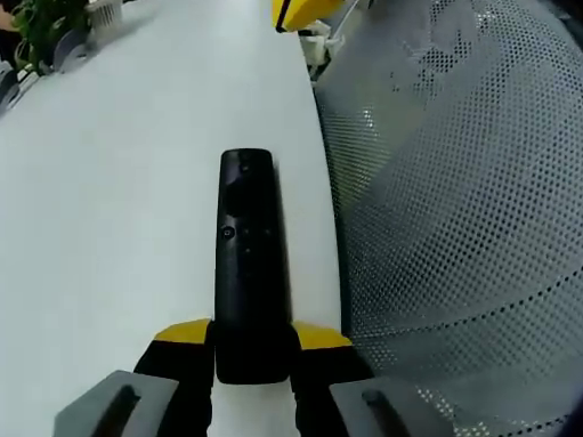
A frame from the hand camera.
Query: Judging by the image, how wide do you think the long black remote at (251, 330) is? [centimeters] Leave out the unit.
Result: 3.8
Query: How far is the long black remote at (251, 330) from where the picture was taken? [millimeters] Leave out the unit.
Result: 106
